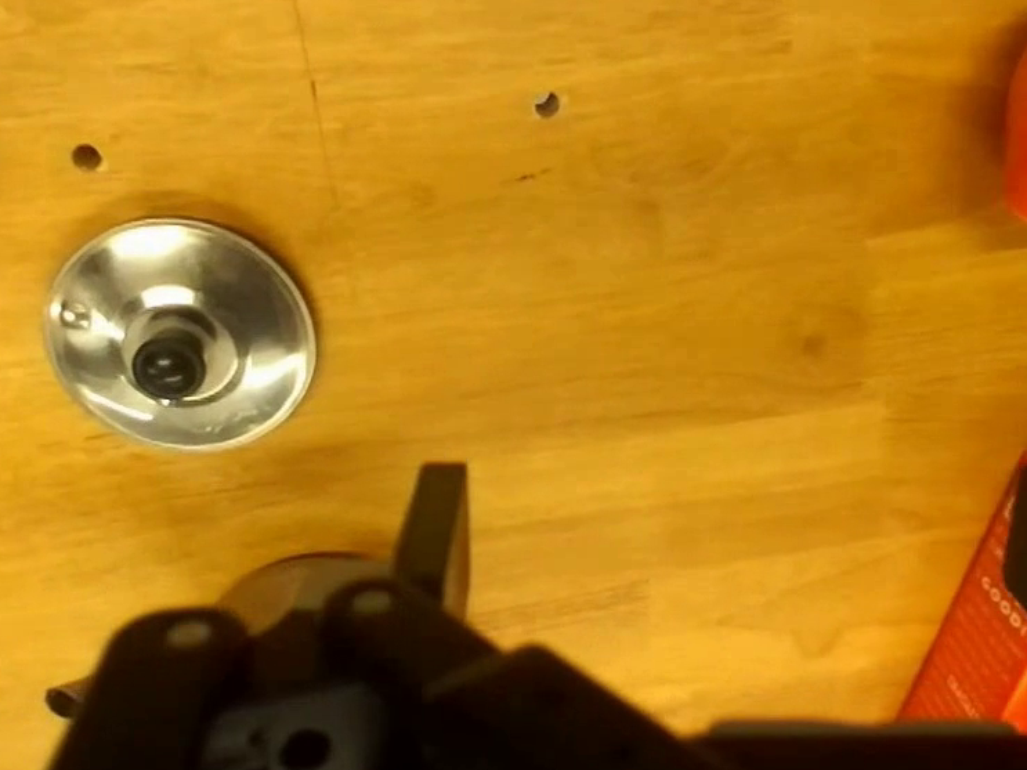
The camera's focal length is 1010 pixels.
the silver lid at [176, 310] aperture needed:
9.5 centimetres.
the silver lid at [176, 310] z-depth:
36.2 centimetres.
